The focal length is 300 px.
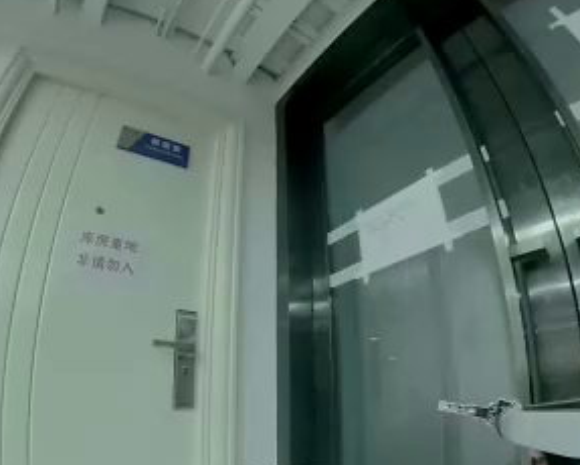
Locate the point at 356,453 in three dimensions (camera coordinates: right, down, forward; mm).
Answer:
(231, 714, 811)

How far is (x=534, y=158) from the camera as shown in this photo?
67.1 centimetres

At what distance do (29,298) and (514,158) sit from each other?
140.7 cm

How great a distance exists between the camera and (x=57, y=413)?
0.63m

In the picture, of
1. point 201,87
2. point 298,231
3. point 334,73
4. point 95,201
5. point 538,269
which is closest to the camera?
point 538,269

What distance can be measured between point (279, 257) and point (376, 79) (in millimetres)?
908

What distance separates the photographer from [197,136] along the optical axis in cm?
137.8

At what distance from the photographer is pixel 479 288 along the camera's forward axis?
71.2 cm

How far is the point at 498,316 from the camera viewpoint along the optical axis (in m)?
0.65

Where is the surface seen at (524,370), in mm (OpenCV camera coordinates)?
(484, 250, 486)

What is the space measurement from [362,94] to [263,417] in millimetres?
1448

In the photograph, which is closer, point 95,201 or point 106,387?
point 106,387

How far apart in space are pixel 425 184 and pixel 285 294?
25.33 inches

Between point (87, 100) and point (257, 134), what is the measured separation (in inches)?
31.06

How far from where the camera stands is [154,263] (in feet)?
3.34

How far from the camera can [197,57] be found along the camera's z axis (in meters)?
1.58

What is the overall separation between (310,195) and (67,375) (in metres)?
1.21

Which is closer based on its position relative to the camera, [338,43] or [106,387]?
[106,387]

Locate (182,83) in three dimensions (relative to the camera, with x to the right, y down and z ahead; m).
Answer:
(-0.498, -0.732, 1.435)

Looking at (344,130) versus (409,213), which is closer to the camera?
(409,213)

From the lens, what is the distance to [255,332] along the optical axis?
109.4 cm

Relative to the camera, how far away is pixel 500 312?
2.124ft

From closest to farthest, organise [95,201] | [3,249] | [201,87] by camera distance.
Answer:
[3,249] < [95,201] < [201,87]
